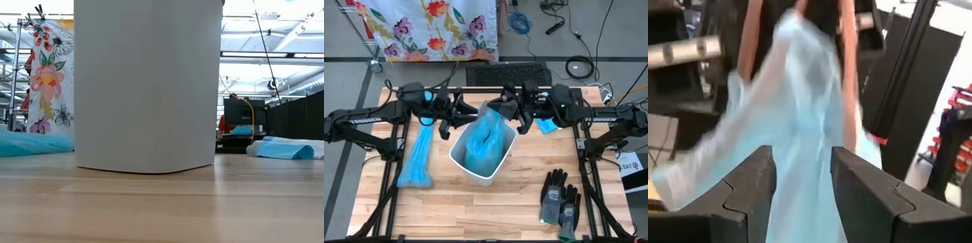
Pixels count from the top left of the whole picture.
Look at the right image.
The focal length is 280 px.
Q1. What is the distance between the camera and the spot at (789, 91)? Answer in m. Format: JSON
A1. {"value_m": 0.136}

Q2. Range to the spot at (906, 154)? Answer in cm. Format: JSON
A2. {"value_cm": 320.2}

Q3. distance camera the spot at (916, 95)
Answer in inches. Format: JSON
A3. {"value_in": 117.7}

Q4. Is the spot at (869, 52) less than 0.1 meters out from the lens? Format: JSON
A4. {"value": false}

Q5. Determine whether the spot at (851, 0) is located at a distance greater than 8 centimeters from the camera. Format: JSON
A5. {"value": true}

